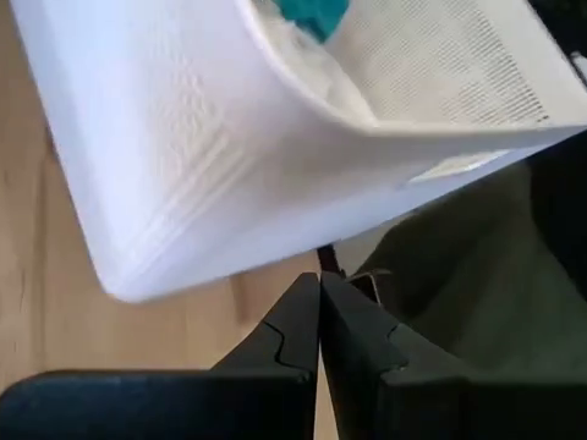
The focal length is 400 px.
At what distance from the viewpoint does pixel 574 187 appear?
54.6cm

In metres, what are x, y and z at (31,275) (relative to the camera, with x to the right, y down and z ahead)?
(-0.155, 0.033, 0.228)

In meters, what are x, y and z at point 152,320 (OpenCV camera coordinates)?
(-0.093, 0.067, 0.258)

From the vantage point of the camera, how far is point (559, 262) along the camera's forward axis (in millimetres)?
552

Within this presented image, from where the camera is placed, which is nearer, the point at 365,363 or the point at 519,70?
the point at 365,363

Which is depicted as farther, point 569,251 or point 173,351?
point 569,251

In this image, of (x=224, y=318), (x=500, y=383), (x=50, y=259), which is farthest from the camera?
(x=224, y=318)

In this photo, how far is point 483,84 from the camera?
0.280 metres

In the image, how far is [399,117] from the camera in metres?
0.328

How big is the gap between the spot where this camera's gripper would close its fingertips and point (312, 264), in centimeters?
25.3

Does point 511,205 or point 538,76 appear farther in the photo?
point 511,205

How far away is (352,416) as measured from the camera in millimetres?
74

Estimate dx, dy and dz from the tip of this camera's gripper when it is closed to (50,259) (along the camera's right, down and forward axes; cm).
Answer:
(-15.7, 0.4, 12.9)

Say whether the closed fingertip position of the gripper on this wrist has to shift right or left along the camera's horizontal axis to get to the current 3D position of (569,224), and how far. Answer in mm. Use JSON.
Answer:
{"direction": "right", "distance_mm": 367}

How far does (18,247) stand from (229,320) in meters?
0.143

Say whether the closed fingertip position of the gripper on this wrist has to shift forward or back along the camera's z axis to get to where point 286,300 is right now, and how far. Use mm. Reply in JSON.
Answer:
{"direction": "back", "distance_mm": 24}

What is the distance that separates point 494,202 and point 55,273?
610mm

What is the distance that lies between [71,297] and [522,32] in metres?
0.335

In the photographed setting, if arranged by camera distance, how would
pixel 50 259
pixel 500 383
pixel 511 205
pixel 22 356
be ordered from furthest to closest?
1. pixel 511 205
2. pixel 50 259
3. pixel 22 356
4. pixel 500 383

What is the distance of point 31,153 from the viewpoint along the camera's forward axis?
257 millimetres

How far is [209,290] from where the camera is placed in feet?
0.955

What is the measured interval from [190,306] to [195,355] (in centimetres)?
3.4

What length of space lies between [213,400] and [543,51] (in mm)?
305

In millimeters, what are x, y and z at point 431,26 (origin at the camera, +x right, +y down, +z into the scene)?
(105, -149, 305)

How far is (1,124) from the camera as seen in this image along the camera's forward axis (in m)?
0.255

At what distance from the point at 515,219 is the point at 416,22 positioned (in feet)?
1.322

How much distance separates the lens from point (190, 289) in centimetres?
28.3
